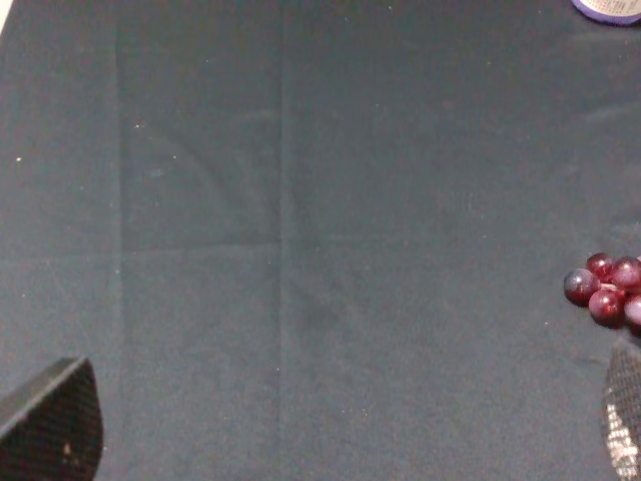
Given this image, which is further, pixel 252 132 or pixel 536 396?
pixel 252 132

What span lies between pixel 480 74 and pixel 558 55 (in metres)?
0.067

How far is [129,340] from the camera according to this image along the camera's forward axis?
37.4 centimetres

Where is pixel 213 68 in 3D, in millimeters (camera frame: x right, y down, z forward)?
(-86, -136, 494)

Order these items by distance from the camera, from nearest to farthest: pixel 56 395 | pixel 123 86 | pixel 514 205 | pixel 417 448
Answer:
pixel 56 395 < pixel 417 448 < pixel 514 205 < pixel 123 86

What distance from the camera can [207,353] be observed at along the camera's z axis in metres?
0.369

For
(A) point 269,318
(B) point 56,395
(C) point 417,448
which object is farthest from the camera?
(A) point 269,318

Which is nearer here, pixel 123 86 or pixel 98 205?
pixel 98 205

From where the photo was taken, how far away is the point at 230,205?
42.5 centimetres

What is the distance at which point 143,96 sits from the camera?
0.480 m

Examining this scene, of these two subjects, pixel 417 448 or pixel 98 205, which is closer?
pixel 417 448

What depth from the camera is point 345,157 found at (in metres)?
0.445

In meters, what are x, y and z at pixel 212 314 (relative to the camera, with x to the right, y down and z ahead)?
(-0.067, 0.048, 0.382)

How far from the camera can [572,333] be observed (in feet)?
1.216

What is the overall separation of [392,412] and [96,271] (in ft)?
0.685

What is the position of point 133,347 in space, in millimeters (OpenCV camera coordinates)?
(-113, 67, 372)

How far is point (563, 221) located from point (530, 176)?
41mm

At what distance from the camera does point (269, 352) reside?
14.50 inches

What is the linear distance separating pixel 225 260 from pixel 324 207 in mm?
77

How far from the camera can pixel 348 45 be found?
505 mm

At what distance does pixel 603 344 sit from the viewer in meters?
0.366

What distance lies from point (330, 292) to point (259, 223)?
0.071 meters
